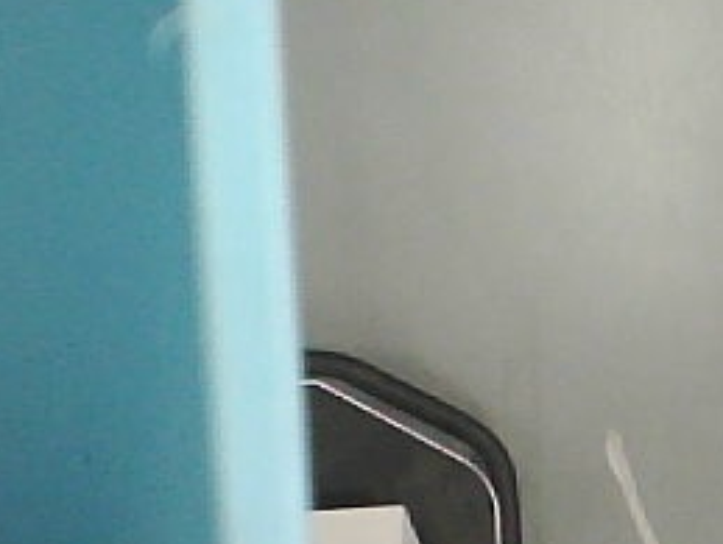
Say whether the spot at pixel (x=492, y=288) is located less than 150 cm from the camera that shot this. yes
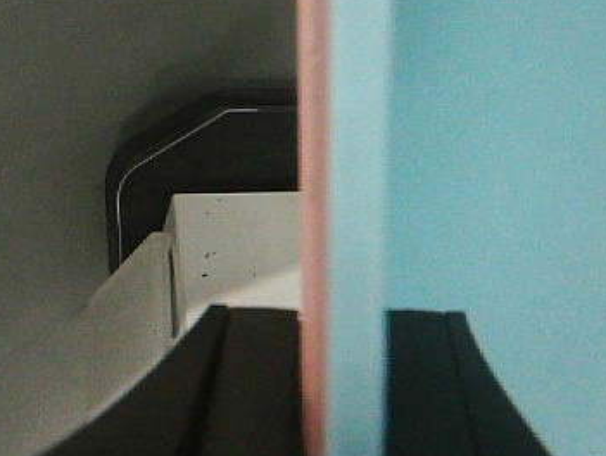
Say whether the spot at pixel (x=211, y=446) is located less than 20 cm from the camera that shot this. yes
